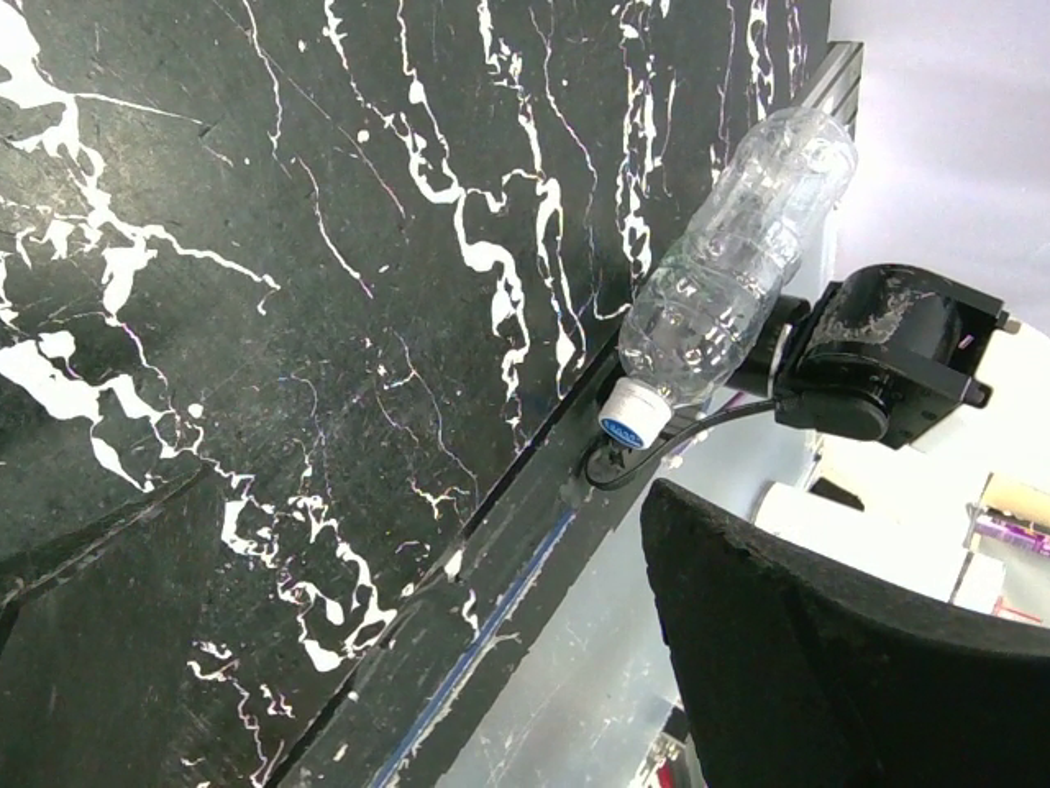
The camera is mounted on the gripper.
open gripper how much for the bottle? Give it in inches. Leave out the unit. 2.4
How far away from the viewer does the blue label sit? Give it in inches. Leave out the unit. 14.2
